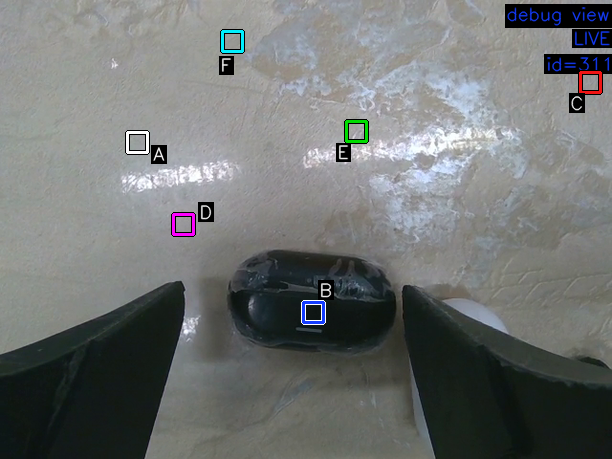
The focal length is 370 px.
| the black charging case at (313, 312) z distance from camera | 139 millimeters |
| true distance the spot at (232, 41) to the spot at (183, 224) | 81 millimeters |
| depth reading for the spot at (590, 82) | 155 millimeters |
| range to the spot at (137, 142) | 162 millimeters |
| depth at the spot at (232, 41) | 158 millimeters |
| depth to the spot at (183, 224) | 164 millimeters |
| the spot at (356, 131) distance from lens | 159 millimeters |
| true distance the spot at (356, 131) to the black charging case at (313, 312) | 78 millimeters |
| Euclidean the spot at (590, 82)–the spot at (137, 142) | 195 millimeters |
